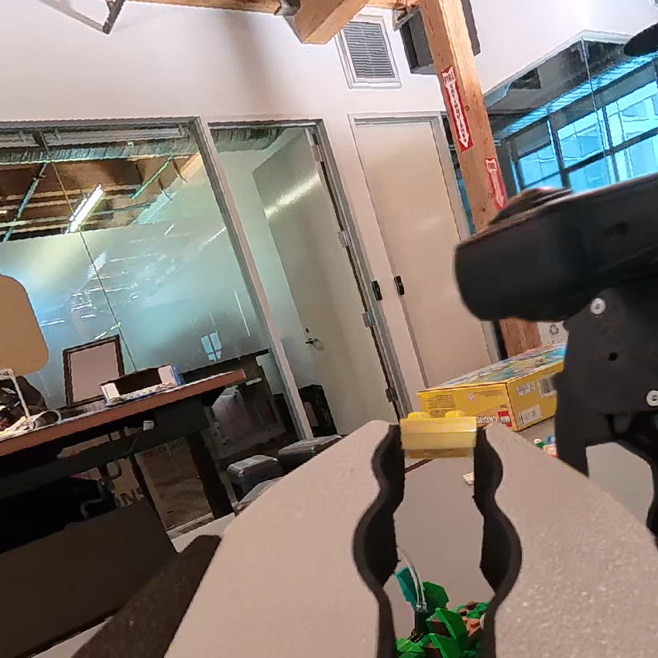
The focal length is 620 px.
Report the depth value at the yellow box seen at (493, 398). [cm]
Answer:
73
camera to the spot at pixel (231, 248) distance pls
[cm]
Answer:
463
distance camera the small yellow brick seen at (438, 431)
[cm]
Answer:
13
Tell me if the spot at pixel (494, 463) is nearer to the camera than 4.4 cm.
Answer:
no
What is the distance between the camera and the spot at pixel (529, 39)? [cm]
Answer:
510
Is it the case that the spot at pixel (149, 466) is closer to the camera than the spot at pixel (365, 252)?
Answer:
yes
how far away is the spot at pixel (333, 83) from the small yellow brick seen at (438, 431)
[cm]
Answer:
534
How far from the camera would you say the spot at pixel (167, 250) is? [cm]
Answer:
441
